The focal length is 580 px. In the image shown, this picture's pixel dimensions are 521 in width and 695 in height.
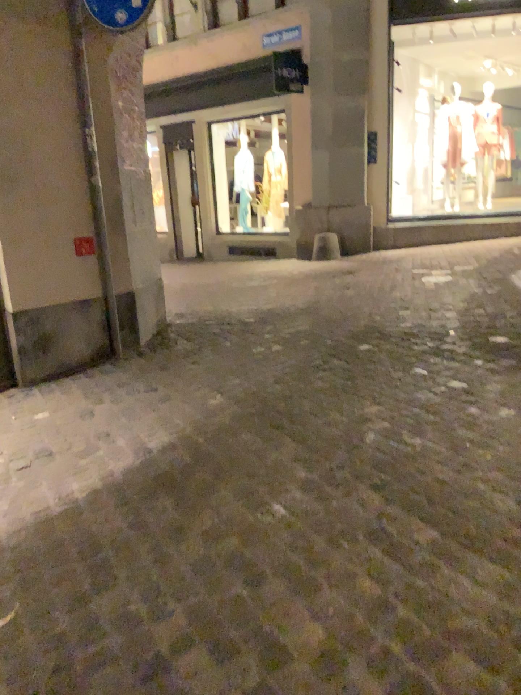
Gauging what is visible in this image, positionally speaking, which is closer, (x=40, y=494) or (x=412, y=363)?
(x=40, y=494)

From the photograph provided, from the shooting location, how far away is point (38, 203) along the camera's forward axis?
3.78 metres

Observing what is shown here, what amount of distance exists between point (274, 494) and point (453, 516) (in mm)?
685

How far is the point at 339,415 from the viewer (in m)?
2.91

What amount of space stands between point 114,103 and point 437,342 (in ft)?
9.09

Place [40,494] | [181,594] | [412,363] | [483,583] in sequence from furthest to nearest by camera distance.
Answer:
[412,363]
[40,494]
[181,594]
[483,583]

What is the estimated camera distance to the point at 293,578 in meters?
1.86

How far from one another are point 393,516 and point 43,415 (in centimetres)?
228

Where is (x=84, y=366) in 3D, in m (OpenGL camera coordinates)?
(-1.27, -0.19, -4.18)

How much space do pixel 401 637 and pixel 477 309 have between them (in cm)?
299

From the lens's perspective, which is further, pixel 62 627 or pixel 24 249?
pixel 24 249

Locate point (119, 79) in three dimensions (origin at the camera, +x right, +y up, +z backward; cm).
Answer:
(-101, 188, -414)

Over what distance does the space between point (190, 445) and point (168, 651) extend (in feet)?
4.05

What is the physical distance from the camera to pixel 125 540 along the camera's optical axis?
7.16ft

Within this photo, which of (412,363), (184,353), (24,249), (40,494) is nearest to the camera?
(40,494)

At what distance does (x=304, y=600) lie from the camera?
5.77 ft

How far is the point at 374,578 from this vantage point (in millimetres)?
1799

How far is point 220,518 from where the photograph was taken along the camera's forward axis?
7.21 feet

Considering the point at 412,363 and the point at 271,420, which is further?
the point at 412,363

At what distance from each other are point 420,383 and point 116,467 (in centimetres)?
166

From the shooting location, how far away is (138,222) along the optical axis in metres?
4.52

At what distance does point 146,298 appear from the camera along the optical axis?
4.66 metres

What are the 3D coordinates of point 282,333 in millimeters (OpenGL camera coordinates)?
(169, 44, -4273)
